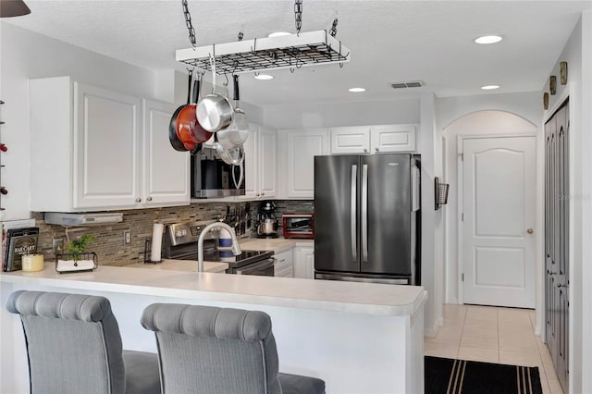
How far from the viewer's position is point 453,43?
3.26 m

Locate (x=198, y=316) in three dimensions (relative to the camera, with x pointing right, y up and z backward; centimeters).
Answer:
(-31, -39, -165)

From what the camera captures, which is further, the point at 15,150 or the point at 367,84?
the point at 367,84

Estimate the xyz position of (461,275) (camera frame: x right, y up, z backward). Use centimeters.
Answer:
(206, -98, -639)

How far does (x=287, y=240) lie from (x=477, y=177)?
2.55 metres

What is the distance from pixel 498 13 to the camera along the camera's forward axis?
106 inches

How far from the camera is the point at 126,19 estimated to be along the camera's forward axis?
2791 millimetres

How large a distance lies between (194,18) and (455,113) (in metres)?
3.32

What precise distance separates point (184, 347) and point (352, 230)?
3081 millimetres

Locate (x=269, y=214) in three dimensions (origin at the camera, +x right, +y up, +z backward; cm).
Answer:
(-31, -20, -602)

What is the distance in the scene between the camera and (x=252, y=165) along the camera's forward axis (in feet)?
16.8

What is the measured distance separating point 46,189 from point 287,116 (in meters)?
3.32

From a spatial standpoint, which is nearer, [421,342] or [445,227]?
[421,342]

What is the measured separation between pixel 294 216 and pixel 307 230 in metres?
0.21

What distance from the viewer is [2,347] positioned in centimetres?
283

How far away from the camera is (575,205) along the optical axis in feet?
9.56

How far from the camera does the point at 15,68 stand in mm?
2904

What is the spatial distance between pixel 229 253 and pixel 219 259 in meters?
0.15

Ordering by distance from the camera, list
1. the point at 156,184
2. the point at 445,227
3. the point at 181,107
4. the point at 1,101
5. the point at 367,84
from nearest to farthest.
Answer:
the point at 181,107
the point at 1,101
the point at 156,184
the point at 367,84
the point at 445,227

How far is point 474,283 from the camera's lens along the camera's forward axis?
6355 millimetres

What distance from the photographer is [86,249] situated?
3387mm

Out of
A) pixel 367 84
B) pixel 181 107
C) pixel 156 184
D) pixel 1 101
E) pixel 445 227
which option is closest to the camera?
pixel 181 107

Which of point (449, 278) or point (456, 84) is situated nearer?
point (456, 84)
